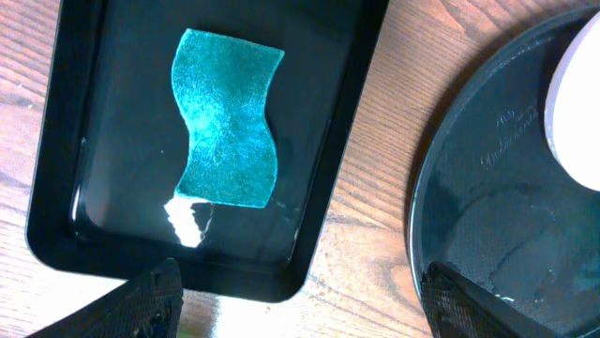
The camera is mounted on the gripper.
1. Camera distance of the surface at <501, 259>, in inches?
11.9
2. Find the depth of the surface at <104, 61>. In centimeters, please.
21.0
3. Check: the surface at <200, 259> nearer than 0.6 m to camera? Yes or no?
Yes.
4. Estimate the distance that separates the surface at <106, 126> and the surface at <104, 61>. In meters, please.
0.045
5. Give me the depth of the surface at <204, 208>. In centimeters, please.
24.3
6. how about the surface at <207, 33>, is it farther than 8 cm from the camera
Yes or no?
Yes.
